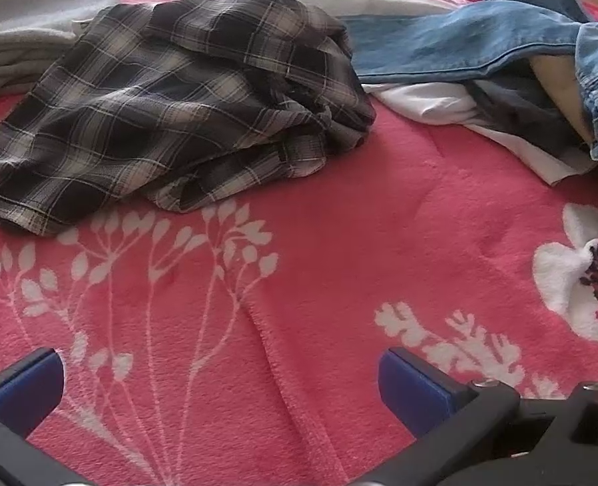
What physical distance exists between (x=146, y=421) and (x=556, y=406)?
17.8 cm

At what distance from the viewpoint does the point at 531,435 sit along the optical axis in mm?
78

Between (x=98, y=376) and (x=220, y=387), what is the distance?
5.9cm

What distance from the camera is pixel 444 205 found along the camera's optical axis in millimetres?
336

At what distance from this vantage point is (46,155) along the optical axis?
29.1cm

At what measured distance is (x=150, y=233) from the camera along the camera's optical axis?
279mm

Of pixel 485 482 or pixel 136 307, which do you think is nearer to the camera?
pixel 485 482

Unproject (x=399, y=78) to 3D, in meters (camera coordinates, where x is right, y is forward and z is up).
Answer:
(0.098, 0.439, 0.152)

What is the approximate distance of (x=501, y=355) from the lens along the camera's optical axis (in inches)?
10.09

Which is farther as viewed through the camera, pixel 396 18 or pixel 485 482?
pixel 396 18

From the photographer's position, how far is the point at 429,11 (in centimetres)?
51.4

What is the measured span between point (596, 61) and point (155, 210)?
1.303ft

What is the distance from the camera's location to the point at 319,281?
10.74 inches

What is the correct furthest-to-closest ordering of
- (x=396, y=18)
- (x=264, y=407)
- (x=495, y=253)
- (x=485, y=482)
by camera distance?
(x=396, y=18), (x=495, y=253), (x=264, y=407), (x=485, y=482)

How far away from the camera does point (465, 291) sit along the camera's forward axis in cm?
28.3

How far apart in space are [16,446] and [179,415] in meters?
0.158

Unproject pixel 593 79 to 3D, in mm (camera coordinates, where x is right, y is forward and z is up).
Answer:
(263, 358, 137)

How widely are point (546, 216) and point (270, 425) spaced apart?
10.52 inches

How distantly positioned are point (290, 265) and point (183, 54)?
20.2 cm

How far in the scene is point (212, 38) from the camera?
345 mm

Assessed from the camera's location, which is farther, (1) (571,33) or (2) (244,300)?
(1) (571,33)

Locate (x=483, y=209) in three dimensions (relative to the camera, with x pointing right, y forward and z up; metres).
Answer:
(0.135, 0.342, 0.024)

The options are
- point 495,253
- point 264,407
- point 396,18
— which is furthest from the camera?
point 396,18
